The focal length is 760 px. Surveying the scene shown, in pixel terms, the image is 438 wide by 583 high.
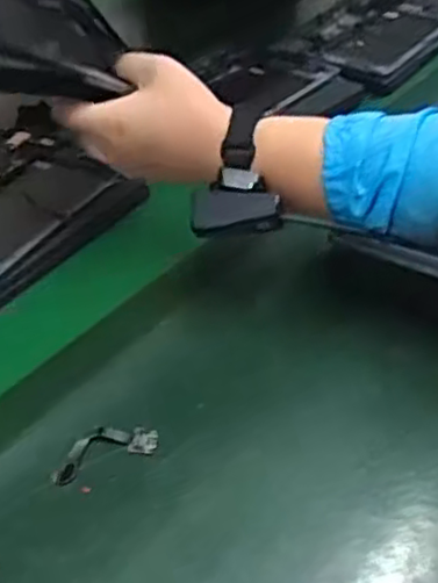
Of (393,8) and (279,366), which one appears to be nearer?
(279,366)

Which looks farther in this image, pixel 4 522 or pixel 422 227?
pixel 422 227

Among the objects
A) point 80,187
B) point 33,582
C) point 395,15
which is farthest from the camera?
point 395,15

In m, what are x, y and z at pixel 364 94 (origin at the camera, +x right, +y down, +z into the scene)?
(0.168, -0.227, 0.945)

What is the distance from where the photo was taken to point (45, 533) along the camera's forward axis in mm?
485

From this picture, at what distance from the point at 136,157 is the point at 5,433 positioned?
24.6 cm

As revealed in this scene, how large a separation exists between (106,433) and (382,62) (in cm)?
67.1

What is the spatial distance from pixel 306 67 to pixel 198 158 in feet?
1.44

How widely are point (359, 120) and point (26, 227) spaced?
0.31 metres

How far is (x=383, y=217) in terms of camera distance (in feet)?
1.95

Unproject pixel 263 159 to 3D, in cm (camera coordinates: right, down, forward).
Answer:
(3.3, -10.1, 61.4)

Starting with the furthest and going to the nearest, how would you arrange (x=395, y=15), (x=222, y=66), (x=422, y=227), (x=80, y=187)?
(x=395, y=15) → (x=222, y=66) → (x=80, y=187) → (x=422, y=227)

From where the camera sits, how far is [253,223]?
0.60m

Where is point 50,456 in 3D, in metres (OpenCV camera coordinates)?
(-0.119, 0.117, 0.519)

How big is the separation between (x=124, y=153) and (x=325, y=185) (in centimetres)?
16.3

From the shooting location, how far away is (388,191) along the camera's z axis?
1.910 feet

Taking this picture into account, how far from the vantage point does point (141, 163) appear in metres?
0.63

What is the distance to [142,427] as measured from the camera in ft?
1.76

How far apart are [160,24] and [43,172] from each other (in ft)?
2.26

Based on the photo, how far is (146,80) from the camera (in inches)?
24.93

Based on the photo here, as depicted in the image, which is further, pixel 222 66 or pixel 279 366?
pixel 222 66

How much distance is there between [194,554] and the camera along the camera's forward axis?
46.8 cm

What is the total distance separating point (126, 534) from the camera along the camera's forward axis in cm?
49.0
